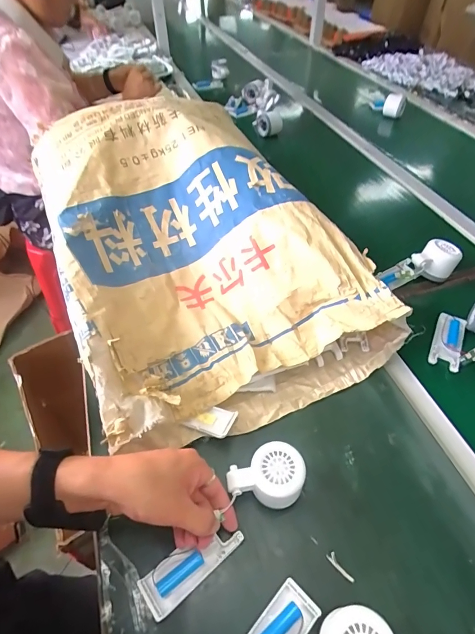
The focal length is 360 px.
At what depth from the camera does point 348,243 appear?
50.6 centimetres

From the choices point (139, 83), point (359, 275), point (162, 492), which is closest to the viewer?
point (162, 492)

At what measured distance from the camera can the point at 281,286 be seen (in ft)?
1.694

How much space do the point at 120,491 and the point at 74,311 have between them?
255 millimetres

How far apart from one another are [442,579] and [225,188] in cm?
54.1

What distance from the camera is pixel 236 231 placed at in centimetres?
54.3

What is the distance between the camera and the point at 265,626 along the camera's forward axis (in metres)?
0.335

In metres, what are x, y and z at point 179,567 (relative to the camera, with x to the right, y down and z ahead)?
(-0.057, 0.247, 0.360)

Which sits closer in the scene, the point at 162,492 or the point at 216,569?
the point at 162,492

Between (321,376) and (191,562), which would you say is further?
(321,376)

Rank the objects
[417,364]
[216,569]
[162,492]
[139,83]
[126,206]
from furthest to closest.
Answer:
[139,83]
[126,206]
[417,364]
[216,569]
[162,492]

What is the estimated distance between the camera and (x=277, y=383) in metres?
0.515

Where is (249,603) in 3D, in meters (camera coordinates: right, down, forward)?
(0.011, 0.276, 0.351)

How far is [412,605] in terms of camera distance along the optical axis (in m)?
0.349

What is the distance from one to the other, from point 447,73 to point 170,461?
1719 mm

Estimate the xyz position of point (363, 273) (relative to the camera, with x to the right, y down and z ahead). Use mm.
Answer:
(167, -57, 482)

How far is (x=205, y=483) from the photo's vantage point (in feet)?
1.222

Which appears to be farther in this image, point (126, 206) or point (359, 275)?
point (126, 206)

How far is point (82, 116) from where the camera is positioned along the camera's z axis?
0.724 metres

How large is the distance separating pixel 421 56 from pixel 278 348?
153.8 cm

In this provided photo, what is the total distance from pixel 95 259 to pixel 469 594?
0.601 meters

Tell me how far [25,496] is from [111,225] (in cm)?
39.9

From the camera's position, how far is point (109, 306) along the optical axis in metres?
0.498
